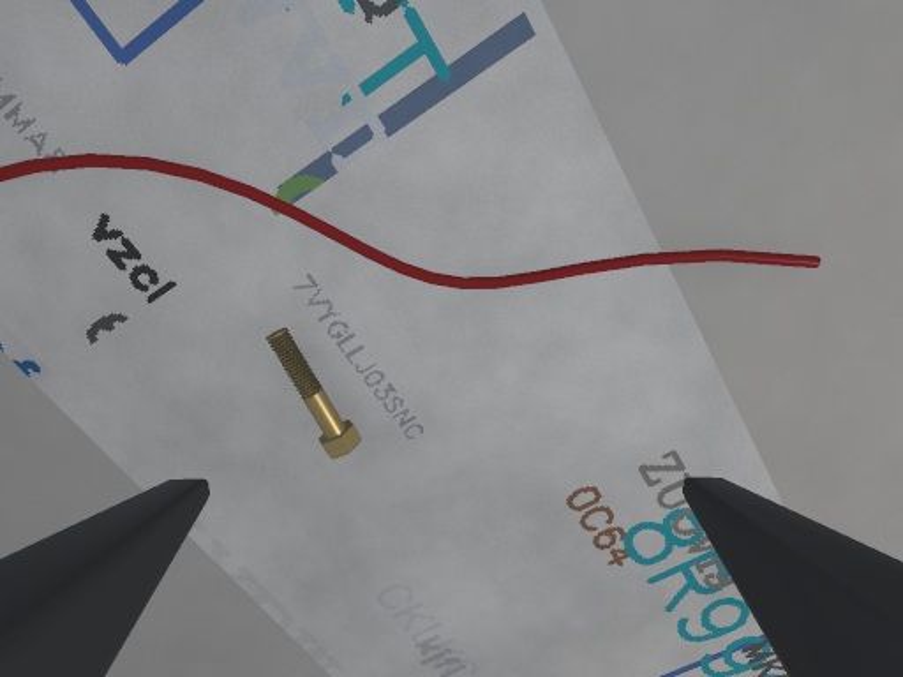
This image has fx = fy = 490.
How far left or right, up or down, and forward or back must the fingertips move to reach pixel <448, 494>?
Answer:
About 0.0 inches to the right, 2.7 inches down and 3.6 inches forward.
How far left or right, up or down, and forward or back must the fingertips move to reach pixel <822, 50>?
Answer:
About 4.2 inches to the right, 3.3 inches up and 3.4 inches forward.
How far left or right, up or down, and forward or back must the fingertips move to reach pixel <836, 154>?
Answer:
About 4.7 inches to the right, 2.2 inches up and 3.4 inches forward.
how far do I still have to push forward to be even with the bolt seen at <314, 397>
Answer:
The bolt seen at <314, 397> is 3.2 inches ahead.
